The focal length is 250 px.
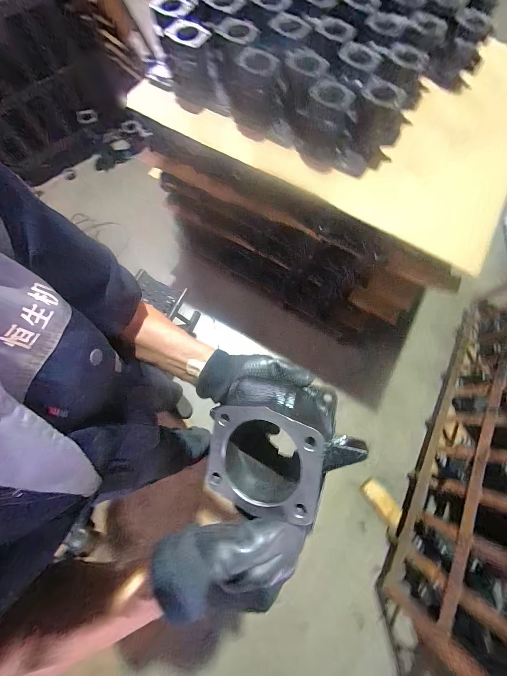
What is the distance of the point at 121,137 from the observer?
1.58 m

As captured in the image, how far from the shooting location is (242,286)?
55.54 inches

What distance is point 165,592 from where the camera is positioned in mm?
205

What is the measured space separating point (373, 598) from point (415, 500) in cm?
45.7

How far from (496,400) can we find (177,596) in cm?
129.3

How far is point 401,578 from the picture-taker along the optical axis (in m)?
1.01

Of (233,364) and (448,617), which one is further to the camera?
(448,617)

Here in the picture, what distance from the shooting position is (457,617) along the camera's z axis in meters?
0.75

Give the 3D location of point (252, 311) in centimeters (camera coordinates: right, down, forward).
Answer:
(-0.7, -15.6, 146.8)

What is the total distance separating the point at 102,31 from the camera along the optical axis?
58.60 inches

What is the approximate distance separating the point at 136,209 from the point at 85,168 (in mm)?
402

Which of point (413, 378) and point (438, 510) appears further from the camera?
point (413, 378)

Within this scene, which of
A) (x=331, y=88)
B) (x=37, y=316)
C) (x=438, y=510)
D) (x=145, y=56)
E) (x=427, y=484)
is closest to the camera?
(x=37, y=316)

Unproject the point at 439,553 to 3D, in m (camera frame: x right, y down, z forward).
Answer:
(0.699, 0.808, 0.936)

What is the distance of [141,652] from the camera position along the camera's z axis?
3.217 ft

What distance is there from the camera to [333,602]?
1.09 m

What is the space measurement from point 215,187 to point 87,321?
32.62 inches

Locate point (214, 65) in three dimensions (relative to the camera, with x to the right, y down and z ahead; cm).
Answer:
(-11.6, -81.1, 74.1)

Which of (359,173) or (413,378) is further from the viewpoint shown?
(413,378)

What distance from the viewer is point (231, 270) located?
1.37 meters

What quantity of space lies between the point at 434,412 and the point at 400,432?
0.631 ft

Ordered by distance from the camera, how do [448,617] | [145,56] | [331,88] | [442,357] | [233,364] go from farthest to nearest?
[145,56] > [442,357] > [448,617] > [331,88] > [233,364]

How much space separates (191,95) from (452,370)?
158.2 centimetres
